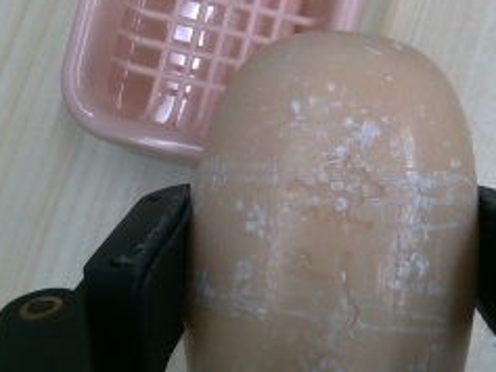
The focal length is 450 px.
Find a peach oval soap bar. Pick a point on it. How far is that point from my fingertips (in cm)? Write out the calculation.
Where the fingertips would meet: at (328, 214), depth ≈ 11.2 cm
Peach oval soap bar: at (333, 226), depth ≈ 7.2 cm
Ahead = object depth - fingertip depth = 7.2 - 11.2 = -4.0 cm
Right of the fingertips ≈ -0.3 cm
Down from the fingertips ≈ 0.0 cm
Straight-line distance = sqrt(ahead^2 + right^2 + down^2) = sqrt((-4.0)^2 + (-0.3)^2 + 0.0^2) = 4.0 cm
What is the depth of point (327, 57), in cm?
8.0
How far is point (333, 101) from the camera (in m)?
0.076
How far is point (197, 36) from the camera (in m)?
0.161
